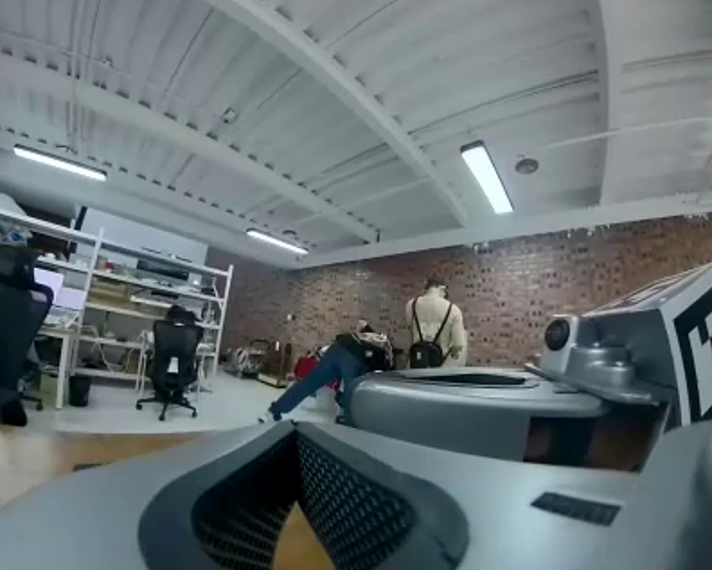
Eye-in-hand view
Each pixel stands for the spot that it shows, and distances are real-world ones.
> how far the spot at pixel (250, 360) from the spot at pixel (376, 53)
Approximately 5.31 m.
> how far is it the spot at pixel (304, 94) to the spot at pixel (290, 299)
Just about 4.09 m.
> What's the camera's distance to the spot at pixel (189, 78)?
About 1.61 m from the camera.
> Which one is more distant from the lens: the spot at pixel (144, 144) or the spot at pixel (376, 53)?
The spot at pixel (144, 144) is further away.
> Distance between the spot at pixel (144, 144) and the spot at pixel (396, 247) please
I'd say 3.75 m.
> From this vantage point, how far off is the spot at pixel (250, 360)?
It's about 5.13 m away.
